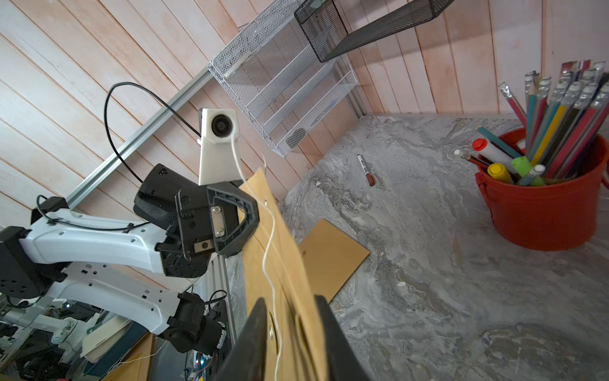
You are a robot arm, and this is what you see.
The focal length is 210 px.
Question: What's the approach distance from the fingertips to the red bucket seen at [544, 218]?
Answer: 14.2 cm ahead.

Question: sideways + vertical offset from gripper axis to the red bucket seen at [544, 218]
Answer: The gripper should go 28.6 cm right and 5.0 cm down.

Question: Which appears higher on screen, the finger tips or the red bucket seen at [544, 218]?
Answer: In the frame, the red bucket seen at [544, 218] appears higher than the finger tips.

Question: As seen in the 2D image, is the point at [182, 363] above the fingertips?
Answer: No.

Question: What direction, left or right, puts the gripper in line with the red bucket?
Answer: Confirmed: right.

